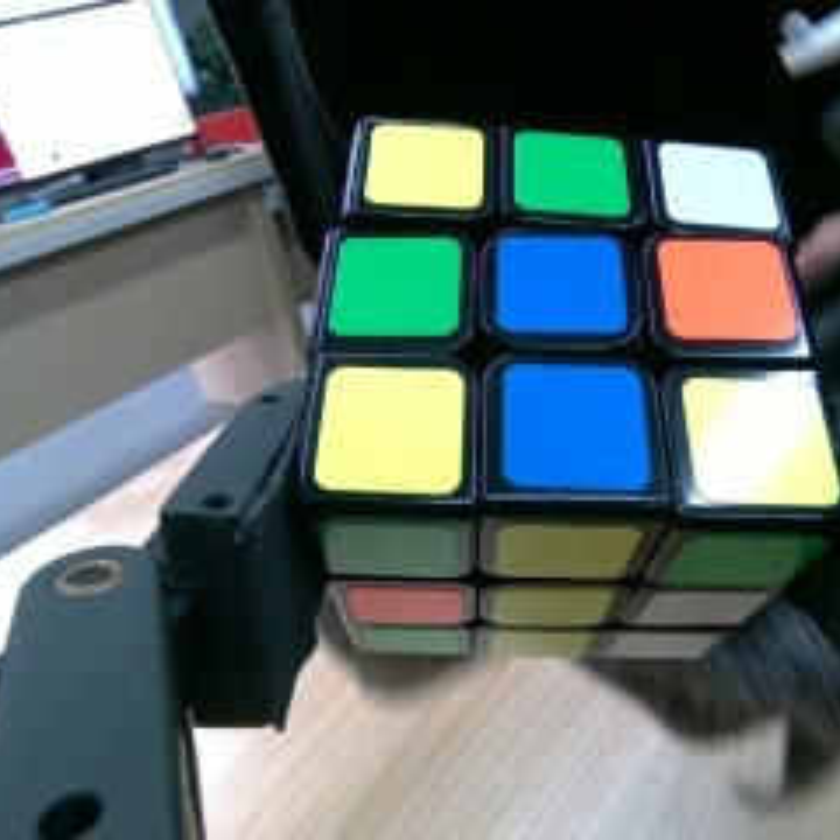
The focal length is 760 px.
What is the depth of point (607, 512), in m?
0.078
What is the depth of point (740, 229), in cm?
9.5
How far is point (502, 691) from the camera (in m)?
0.313
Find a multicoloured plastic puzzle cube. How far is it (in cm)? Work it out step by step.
Position in the image: (572, 376)
Endpoints: (308, 383), (829, 400)
Span in pixels = √((829 − 308)² + (400 − 383)²) = 521 px
Actual span ≈ 5.8 cm
Distance from the camera = focal length × actual span ÷ span in pixels = 760 × 5.8 ÷ 521 = 8.5 cm
